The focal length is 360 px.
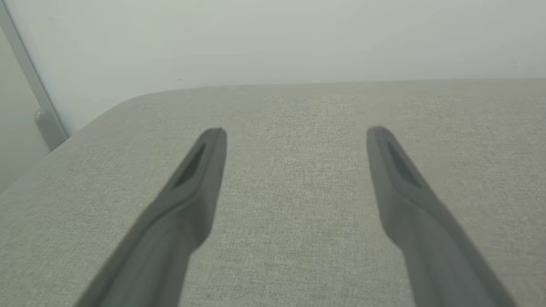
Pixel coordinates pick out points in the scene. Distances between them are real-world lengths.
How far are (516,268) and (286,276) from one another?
0.144 meters

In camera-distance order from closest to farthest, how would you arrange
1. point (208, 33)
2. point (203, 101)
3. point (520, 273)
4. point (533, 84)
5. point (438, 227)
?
point (438, 227) → point (520, 273) → point (533, 84) → point (203, 101) → point (208, 33)

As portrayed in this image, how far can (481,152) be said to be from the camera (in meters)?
0.295

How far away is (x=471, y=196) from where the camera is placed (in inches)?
10.15

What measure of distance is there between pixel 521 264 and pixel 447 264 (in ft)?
0.649

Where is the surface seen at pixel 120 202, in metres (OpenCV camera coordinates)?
(-0.133, 0.042, 0.331)

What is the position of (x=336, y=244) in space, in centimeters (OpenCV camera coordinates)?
(4.5, 6.3, 25.0)

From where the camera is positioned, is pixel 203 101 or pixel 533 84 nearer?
pixel 533 84

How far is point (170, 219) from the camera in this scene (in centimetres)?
7.9

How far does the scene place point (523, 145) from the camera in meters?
0.294

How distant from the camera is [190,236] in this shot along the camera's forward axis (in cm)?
8.5

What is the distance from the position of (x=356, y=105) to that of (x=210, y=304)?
10.39 inches

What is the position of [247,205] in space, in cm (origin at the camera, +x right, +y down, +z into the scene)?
(-1.9, 4.1, 29.6)

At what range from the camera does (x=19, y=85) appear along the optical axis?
0.833 m

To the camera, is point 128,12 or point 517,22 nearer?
point 517,22

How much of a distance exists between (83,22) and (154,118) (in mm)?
430

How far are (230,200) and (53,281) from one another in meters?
0.135

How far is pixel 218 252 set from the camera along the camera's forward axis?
0.865 ft

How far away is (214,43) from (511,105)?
0.534 meters

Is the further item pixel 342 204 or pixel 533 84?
pixel 533 84

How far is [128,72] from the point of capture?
797 mm

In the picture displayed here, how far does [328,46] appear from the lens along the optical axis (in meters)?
0.635

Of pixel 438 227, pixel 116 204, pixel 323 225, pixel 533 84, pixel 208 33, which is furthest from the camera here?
pixel 208 33
